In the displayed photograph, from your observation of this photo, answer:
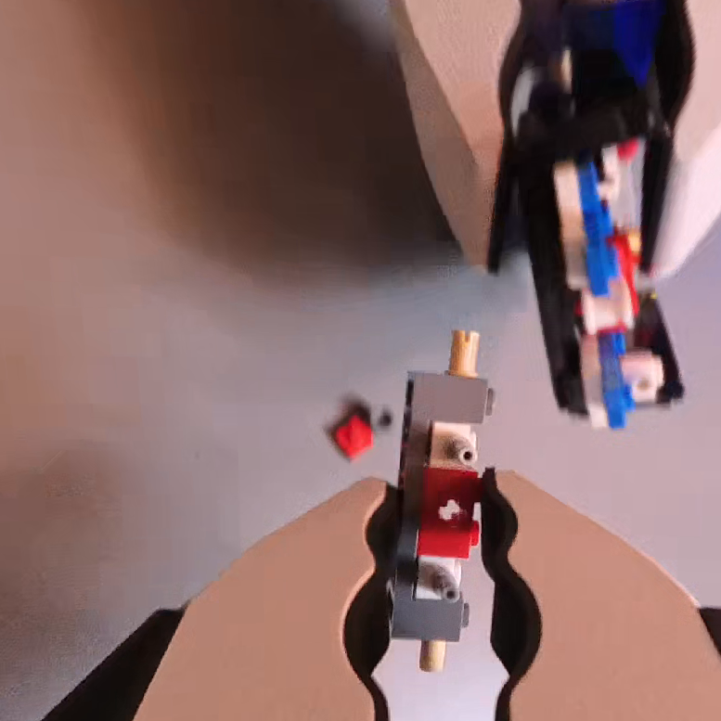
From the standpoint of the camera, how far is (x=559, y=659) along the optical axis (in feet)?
0.26

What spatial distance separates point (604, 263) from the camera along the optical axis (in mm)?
127

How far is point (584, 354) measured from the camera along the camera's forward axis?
0.425 ft

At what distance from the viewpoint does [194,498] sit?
17.6cm

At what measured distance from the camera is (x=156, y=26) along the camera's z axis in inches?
8.34

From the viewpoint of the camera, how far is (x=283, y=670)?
0.08 metres

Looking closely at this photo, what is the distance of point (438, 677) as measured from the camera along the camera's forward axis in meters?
0.19

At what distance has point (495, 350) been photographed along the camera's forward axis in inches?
9.02

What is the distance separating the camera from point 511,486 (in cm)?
11.7
